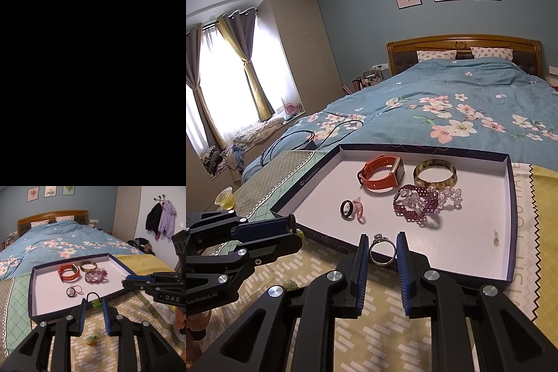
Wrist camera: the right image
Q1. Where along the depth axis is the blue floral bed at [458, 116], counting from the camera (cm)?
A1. 56.0

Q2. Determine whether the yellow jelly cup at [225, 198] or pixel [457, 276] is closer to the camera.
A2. pixel [457, 276]

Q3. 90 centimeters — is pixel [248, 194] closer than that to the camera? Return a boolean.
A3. true

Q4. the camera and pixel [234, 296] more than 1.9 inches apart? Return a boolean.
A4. true

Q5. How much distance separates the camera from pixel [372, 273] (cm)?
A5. 17.7

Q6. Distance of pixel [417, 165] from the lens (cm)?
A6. 27.9

